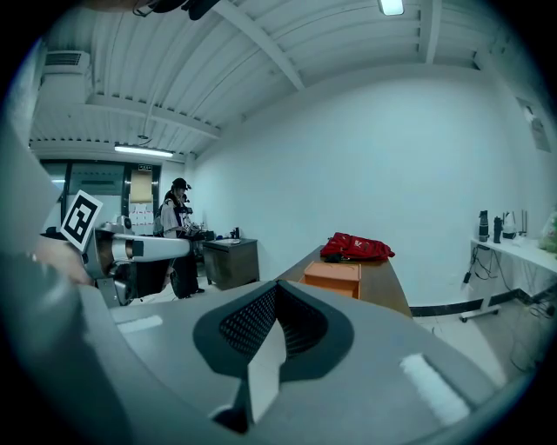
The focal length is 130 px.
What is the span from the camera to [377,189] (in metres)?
0.997

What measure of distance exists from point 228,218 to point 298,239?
4.317ft

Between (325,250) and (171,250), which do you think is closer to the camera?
(171,250)

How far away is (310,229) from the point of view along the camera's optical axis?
4.538 feet

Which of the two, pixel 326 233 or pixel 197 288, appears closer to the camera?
pixel 326 233

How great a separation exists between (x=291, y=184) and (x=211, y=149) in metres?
2.161

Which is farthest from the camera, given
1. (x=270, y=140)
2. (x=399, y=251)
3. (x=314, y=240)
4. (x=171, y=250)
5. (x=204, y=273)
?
(x=204, y=273)

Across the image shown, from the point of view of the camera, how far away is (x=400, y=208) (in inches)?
35.15

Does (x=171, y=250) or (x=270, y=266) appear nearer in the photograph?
(x=171, y=250)

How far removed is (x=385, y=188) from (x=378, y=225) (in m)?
0.340

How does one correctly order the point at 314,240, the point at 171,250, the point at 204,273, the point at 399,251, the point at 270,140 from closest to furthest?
1. the point at 171,250
2. the point at 399,251
3. the point at 314,240
4. the point at 270,140
5. the point at 204,273

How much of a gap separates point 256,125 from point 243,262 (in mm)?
1990

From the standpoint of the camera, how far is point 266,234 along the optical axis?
5.635 ft

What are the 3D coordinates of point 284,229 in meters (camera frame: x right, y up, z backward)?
(0.058, -0.112, -1.567)

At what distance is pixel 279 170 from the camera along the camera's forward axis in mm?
1551

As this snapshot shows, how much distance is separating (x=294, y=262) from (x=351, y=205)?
0.888 metres

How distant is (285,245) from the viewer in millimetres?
1570

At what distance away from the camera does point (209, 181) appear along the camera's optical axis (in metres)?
2.505

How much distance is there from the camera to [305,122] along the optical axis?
4.295 feet

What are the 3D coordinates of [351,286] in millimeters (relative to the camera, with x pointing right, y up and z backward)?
(286, -263, -455)

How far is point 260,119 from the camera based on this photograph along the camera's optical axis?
167.6cm

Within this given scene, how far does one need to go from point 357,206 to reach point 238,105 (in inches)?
88.35

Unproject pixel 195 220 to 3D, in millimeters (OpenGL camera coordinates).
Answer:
(-2122, 7, -3000)
